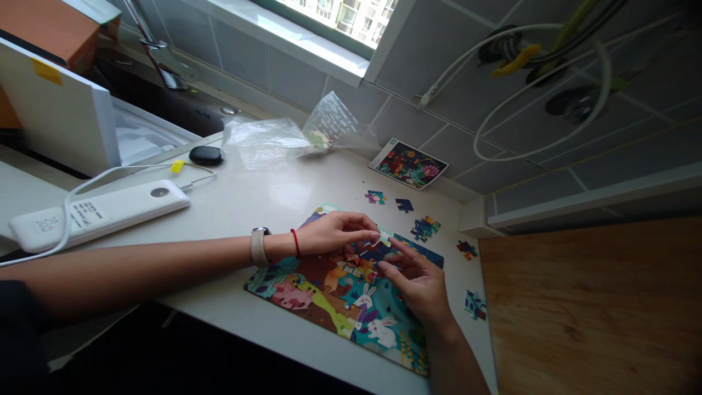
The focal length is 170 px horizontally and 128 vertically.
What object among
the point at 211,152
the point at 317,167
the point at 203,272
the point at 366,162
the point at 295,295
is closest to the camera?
the point at 203,272

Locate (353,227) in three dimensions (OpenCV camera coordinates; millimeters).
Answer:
(12, 77, 284)

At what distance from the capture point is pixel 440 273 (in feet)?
0.803

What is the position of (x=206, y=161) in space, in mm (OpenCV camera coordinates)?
(-280, -81, 340)

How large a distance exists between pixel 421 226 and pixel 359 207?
0.167 meters

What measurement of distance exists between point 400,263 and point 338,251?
11.1 cm

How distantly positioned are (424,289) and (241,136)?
1.453 feet

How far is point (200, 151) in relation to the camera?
0.338 metres

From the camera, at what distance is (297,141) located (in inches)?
13.98

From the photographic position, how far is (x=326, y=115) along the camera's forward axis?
333 mm

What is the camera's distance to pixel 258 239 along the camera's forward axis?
0.218 metres

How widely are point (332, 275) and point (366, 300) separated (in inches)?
2.99

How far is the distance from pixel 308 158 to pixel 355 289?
38.4 cm

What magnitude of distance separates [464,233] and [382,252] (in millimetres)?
321

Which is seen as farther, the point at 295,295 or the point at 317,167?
the point at 317,167

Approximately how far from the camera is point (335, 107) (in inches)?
12.63

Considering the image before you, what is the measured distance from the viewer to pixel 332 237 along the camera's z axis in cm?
23.7

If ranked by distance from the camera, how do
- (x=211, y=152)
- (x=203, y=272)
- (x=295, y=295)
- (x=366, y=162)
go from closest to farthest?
(x=203, y=272) < (x=295, y=295) < (x=211, y=152) < (x=366, y=162)

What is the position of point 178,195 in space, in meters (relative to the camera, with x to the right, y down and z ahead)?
(-0.265, 0.006, 0.268)

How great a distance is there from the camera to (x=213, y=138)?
1.260 ft

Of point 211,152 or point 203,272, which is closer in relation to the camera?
point 203,272

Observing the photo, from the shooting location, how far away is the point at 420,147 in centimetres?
44.5

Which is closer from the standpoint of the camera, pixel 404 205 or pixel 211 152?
pixel 211 152
